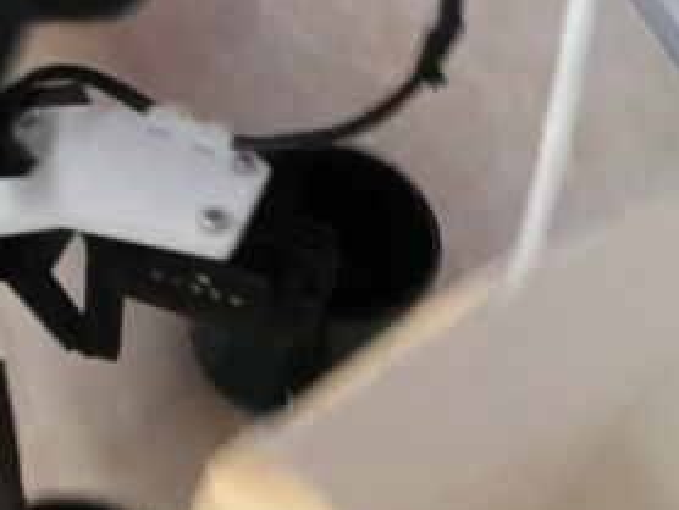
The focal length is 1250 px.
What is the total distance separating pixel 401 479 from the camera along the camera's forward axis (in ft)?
0.948

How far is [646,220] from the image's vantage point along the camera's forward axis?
24.9 cm

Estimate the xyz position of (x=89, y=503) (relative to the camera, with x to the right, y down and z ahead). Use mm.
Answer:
(-93, 93, 455)

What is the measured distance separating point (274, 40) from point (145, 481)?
0.262 meters

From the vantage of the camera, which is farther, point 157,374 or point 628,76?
point 628,76

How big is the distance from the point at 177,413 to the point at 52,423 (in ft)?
0.167

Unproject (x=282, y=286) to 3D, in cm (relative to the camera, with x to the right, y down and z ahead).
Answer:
(-1.4, 0.8, 30.9)

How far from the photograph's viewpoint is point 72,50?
1.989ft

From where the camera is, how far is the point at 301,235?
1.045 feet

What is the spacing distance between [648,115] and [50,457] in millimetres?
377

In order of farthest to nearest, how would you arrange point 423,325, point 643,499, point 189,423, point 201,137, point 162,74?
point 162,74 → point 189,423 → point 643,499 → point 201,137 → point 423,325

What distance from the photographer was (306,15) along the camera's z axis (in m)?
0.658

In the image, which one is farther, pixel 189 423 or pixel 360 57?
pixel 360 57

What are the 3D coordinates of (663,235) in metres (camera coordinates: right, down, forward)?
(0.069, -0.004, 0.264)

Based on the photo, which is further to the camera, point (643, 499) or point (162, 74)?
point (162, 74)

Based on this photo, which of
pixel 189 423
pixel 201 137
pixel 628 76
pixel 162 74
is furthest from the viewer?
pixel 628 76

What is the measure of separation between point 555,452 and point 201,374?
0.179 metres

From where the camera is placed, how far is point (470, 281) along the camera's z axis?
1.889ft

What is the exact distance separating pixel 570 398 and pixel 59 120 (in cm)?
15.8

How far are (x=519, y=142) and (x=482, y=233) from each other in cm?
6.7

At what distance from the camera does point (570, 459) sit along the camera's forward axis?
0.410m

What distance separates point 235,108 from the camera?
607 millimetres

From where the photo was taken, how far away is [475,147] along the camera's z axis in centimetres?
62.8
